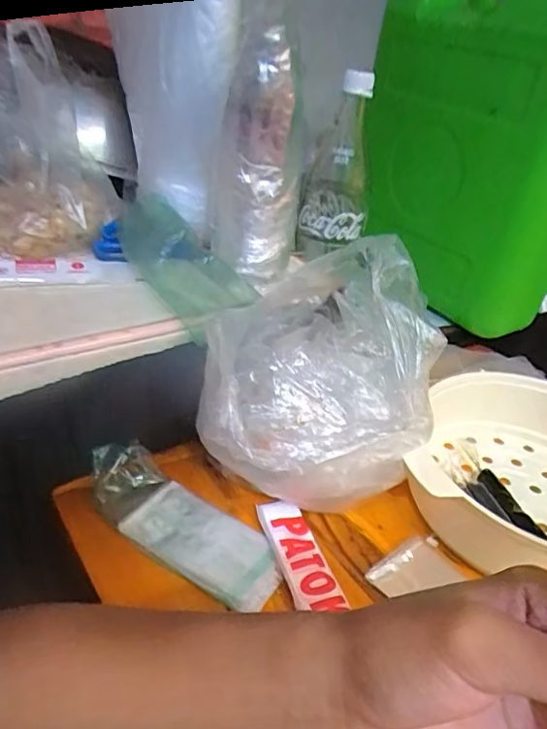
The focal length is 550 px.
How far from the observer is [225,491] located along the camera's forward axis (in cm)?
49.5

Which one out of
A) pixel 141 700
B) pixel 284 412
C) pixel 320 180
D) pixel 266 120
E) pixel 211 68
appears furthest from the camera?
pixel 320 180

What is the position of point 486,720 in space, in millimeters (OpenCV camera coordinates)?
(77, 129, 201)

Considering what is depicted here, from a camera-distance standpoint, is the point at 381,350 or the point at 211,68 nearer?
the point at 381,350

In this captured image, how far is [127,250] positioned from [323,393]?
278 mm

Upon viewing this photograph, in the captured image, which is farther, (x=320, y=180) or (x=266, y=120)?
(x=320, y=180)

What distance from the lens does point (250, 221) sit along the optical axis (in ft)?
1.60

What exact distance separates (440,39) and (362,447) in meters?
0.48

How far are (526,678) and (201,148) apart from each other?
25.64 inches

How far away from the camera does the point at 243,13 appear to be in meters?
0.44

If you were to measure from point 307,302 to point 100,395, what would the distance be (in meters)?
0.19

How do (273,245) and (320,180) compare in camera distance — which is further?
(320,180)

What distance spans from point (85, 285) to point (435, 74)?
447 millimetres

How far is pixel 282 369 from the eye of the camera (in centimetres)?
40.1

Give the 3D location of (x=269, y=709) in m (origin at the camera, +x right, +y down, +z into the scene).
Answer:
(-0.002, 0.137, 0.221)

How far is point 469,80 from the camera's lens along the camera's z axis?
1.974 ft

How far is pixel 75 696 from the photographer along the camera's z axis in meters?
0.27

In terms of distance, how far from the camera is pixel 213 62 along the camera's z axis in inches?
18.76

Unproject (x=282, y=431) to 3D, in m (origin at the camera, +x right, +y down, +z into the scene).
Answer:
(0.006, 0.047, 0.390)

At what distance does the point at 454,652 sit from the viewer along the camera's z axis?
0.557ft

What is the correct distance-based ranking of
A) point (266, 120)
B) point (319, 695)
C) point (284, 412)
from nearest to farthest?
point (319, 695), point (284, 412), point (266, 120)

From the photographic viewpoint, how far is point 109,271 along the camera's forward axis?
1.724 feet

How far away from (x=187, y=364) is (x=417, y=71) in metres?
0.43
